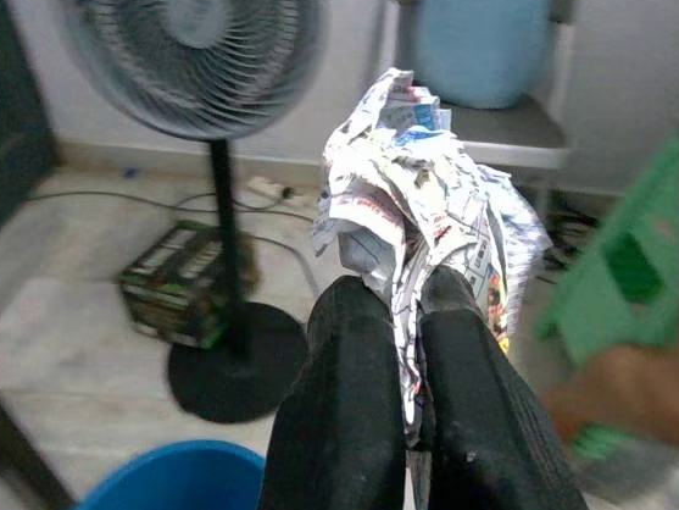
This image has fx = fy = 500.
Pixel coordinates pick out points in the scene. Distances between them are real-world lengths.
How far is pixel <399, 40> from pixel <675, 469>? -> 102.3 centimetres
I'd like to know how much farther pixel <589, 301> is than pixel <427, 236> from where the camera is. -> 81.2 centimetres
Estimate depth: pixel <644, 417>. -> 55.1 centimetres
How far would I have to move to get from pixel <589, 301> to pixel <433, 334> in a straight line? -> 94.4 centimetres
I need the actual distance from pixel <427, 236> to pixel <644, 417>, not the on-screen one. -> 60.2 centimetres
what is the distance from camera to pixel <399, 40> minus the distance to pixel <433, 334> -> 105.5 centimetres
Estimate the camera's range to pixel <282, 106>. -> 55.0 centimetres
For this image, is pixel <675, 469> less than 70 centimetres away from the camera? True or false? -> False
